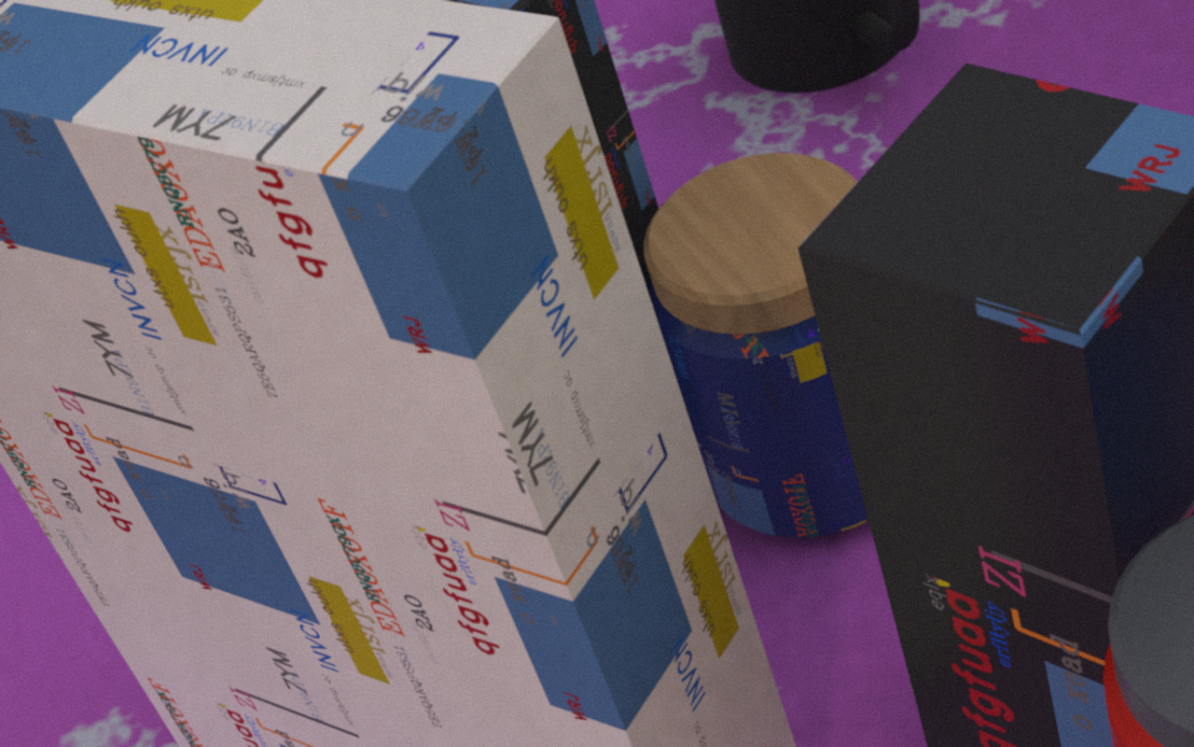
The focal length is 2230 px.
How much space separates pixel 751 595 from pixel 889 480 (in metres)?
0.166

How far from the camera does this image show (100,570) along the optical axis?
613 mm

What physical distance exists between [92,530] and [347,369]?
0.164 meters

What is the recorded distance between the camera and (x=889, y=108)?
83.2 centimetres

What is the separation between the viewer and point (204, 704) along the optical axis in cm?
64.4

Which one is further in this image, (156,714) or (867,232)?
(156,714)

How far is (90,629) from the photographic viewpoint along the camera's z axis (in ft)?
2.431

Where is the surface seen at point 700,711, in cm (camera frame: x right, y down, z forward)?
(2.5, 8.2, 53.9)

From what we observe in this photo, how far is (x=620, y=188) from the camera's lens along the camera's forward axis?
66.9 cm

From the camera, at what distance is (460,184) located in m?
0.417

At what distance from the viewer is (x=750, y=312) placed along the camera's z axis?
0.621m

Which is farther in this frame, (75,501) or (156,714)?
(156,714)

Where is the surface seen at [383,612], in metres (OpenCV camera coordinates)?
(-0.051, 0.057, 0.535)

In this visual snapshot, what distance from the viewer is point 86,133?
0.450 meters

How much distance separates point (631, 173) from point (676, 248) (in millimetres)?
40

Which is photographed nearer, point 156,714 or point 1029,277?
point 1029,277

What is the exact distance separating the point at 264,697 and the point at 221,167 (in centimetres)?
22.5
